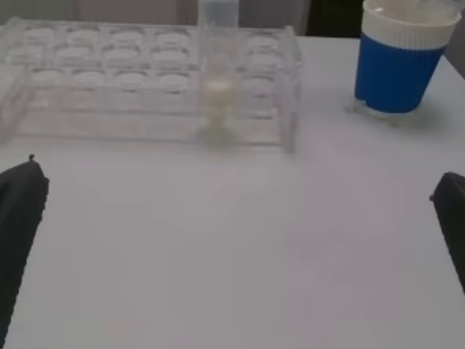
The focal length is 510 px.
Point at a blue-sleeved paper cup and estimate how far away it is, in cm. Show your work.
Location: (406, 41)
Edge pixels: (360, 51), (438, 59)
Size in pixels = sqrt((438 - 360)^2 + (59 - 51)^2) = 78 px
Physical size ≈ 6.3 cm
Distance from the camera = focal length * physical size / size in pixels = 510 * 6.3 / 78 = 41.2 cm
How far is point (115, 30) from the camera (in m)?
0.42
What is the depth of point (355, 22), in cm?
264.3
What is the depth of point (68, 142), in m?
0.41
